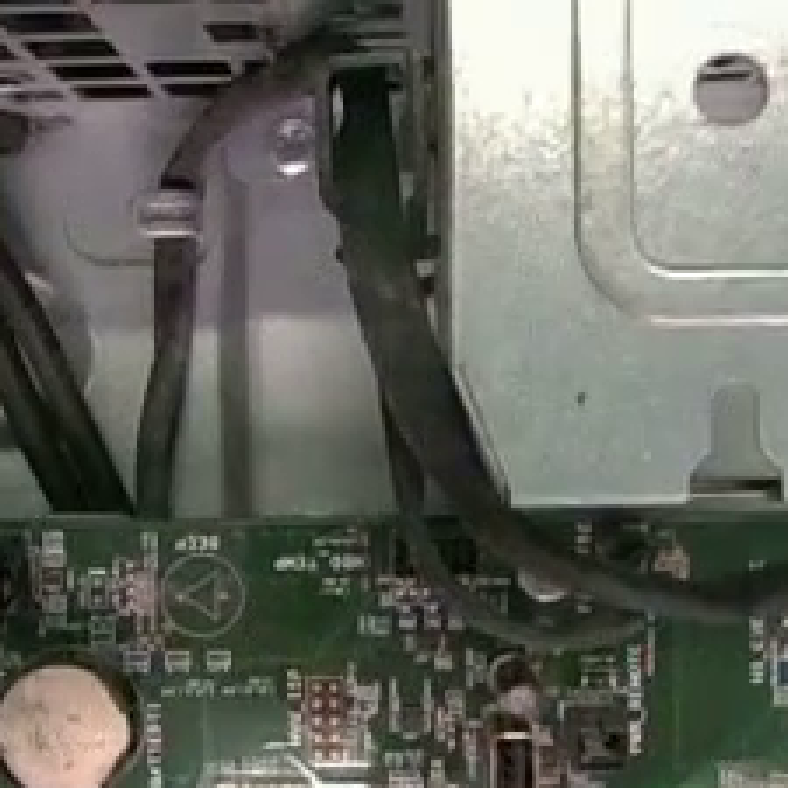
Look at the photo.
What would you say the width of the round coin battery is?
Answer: About 2.0 centimeters across.
